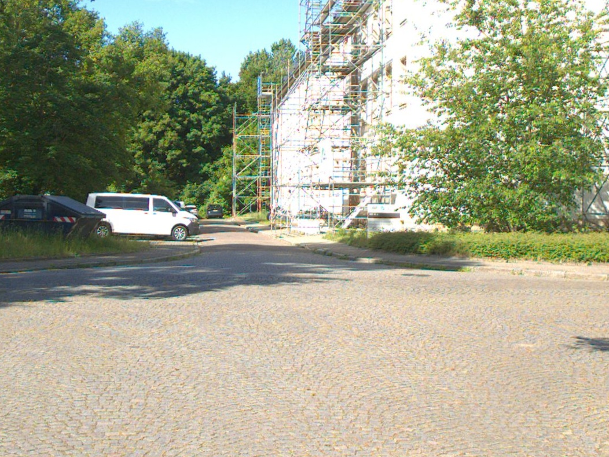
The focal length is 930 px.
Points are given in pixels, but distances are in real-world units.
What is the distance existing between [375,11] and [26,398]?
42.4 m

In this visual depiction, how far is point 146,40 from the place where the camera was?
229 feet

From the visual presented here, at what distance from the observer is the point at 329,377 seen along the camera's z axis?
8652mm

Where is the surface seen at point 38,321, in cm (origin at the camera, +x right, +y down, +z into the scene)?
(-350, 118, 1220)

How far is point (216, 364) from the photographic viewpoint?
29.9 ft

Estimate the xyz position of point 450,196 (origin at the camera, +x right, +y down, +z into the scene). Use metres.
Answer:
(4.63, -0.96, 29.96)

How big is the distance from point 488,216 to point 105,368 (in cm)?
2266

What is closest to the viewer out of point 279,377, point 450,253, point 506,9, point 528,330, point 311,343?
point 279,377

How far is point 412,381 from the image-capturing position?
847cm

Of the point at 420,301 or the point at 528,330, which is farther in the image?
the point at 420,301

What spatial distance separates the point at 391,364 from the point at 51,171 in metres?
51.2

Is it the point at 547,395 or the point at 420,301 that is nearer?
the point at 547,395

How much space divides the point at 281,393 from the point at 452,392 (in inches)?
56.8

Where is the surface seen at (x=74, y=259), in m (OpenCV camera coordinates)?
(-6.58, 0.84, 26.45)

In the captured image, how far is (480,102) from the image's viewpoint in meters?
31.7

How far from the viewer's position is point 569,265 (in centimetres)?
2574

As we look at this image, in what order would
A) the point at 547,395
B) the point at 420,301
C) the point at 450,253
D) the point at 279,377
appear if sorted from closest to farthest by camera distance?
the point at 547,395, the point at 279,377, the point at 420,301, the point at 450,253

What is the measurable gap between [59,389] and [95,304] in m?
6.75

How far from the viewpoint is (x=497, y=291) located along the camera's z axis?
58.1 feet

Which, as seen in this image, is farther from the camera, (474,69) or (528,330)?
(474,69)

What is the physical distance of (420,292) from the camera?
17.3m

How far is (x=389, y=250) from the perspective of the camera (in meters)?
31.1

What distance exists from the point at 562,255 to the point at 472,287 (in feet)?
27.7
